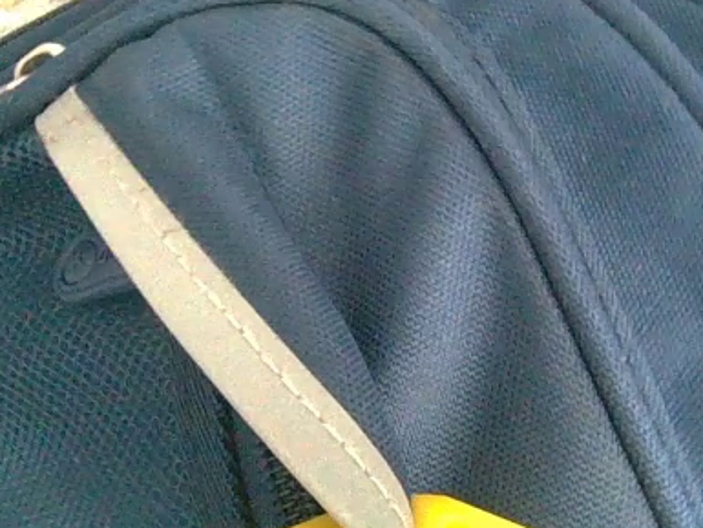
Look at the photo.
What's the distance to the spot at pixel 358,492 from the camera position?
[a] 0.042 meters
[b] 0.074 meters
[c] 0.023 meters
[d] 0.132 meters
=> [b] 0.074 meters
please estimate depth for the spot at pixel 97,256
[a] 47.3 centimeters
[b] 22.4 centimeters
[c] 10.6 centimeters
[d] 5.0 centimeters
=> [c] 10.6 centimeters
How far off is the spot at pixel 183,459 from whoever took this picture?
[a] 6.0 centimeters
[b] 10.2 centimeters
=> [b] 10.2 centimeters
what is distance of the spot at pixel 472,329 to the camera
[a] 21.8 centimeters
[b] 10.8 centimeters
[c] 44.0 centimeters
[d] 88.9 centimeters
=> [b] 10.8 centimeters
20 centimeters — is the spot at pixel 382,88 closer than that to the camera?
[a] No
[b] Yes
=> [b] Yes
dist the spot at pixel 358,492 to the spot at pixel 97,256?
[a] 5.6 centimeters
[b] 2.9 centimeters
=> [a] 5.6 centimeters
